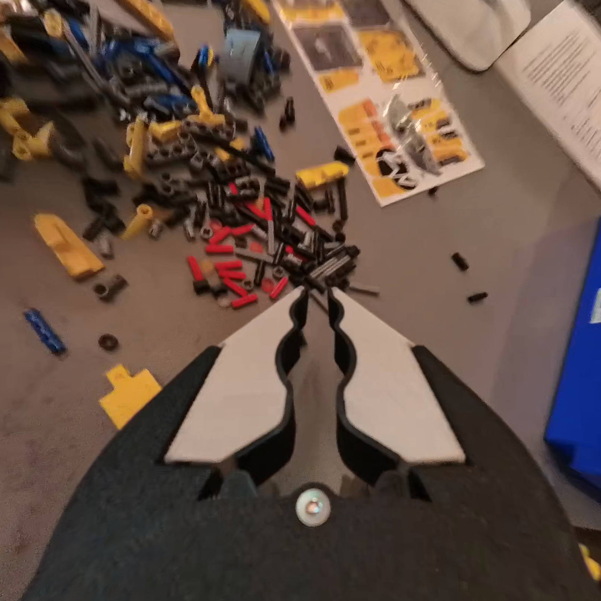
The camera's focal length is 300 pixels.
**Question:** Depth to the yellow sticker sheet near (381, 91), please. (Unit: centimetres)
**Answer:** The depth of the yellow sticker sheet near (381, 91) is 26.2 centimeters.

**Question:** Can you measure the white printed sheet near (588, 91) to the yellow sticker sheet near (381, 91) (centimetres)?
**Answer:** The distance separating the white printed sheet near (588, 91) and the yellow sticker sheet near (381, 91) is roughly 30.7 centimeters.

**Question:** Point (249, 87) is how far from point (466, 200) (centimetres)?
**Answer:** The Euclidean distance from point (466, 200) to point (249, 87) measures 19.4 centimeters.

**Question:** How much greater is the camera distance to the white printed sheet near (588, 91) than to point (294, 42) (centimetres)?
**Answer:** Along the viewing axis, the white printed sheet near (588, 91) lies beyond point (294, 42) by 10.8 centimeters.

**Question:** Compare the depth of point (226, 358) and point (249, 87); which is closer to the camera?
**Answer:** Weighing point (226, 358) against point (249, 87) for camera distance, the nearer is point (226, 358).

**Question:** Is point (466, 200) more in the foreground than point (23, 151)?
**Answer:** no

**Question:** Estimate the camera's range to point (567, 274). (Unit: centimetres)
**Answer:** Point (567, 274) lies at roughly 27.3 centimeters from the camera.

